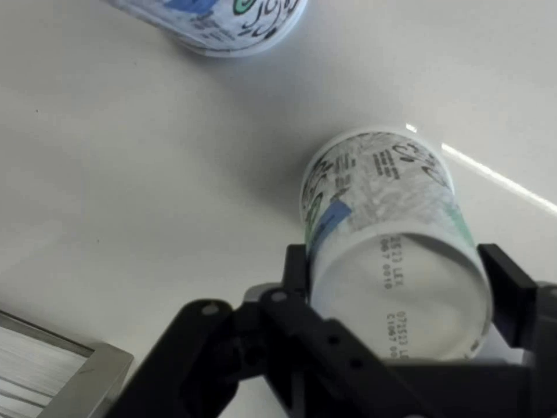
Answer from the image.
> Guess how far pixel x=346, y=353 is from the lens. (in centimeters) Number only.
8.8
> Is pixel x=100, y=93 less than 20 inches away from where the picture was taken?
yes
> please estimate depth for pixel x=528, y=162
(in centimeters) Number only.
23.2
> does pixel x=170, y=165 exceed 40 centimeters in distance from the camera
no
